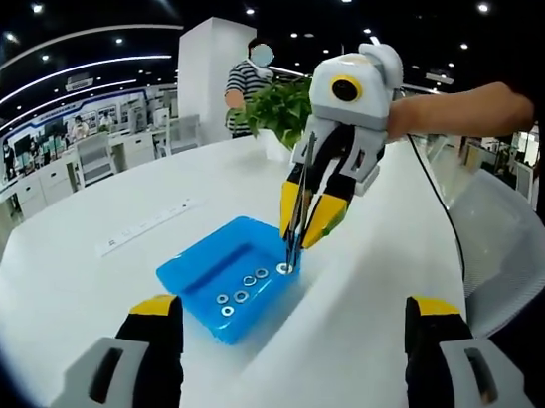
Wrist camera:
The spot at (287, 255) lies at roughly 6.8 in from the camera.
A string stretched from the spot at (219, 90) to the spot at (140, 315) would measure 134.3 in.
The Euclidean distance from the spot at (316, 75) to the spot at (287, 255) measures 6.3 in.
